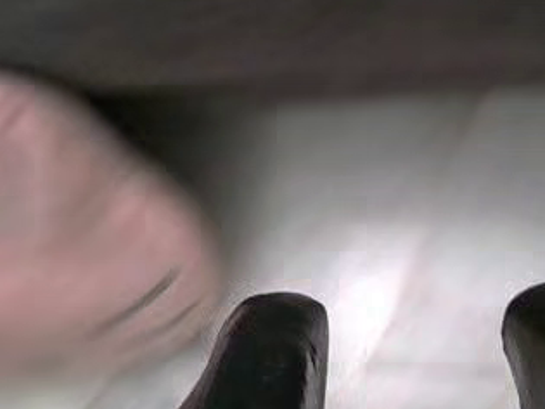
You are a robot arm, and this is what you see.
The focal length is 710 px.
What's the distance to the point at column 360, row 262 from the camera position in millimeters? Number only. 635
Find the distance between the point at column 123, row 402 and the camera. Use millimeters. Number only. 669
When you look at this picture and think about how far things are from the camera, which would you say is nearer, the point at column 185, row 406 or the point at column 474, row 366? point at column 185, row 406
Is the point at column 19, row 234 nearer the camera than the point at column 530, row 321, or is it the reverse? point at column 530, row 321
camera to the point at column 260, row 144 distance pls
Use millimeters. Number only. 728
